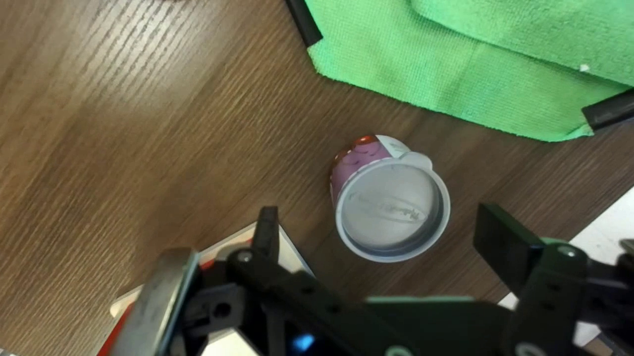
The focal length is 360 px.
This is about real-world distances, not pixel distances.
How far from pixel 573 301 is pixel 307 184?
0.627 feet

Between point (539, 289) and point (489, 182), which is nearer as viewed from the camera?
point (539, 289)

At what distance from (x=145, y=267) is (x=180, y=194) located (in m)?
0.071

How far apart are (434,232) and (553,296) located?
0.400ft

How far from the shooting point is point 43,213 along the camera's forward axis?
264 millimetres

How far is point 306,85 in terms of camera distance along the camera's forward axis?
239 millimetres

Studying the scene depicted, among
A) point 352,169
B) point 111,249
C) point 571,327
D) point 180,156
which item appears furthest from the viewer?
point 111,249

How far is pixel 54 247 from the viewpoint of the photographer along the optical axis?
0.274 metres

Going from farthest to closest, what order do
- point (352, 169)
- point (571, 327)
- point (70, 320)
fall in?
point (70, 320) > point (352, 169) > point (571, 327)

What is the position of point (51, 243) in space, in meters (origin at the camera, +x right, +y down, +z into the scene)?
(-0.199, 0.048, 0.273)

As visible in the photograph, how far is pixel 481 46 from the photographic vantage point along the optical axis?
223 mm

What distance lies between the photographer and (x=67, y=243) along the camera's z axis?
27.3 centimetres

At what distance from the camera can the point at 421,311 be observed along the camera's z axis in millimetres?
93

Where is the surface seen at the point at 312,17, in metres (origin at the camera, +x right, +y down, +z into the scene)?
(-0.003, -0.096, 0.215)

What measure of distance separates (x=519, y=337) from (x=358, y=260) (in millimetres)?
218

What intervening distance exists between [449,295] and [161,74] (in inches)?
10.85

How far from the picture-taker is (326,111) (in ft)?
0.806

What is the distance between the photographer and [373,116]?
248 mm

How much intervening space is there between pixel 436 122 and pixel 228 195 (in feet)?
0.512

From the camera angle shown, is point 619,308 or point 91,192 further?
point 91,192

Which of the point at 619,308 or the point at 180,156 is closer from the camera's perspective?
the point at 619,308

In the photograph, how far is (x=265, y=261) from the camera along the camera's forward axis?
4.37 inches

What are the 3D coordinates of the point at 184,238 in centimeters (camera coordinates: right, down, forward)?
(-10.1, 4.5, 27.6)
